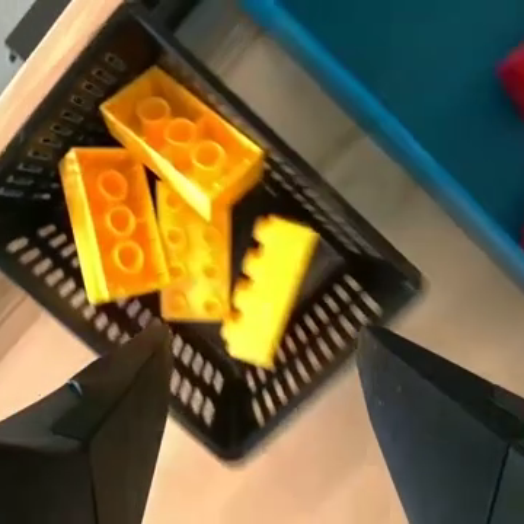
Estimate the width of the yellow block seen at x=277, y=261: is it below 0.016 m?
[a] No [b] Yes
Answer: [a]
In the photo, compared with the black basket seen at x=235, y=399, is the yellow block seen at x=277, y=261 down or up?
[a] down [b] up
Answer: [b]
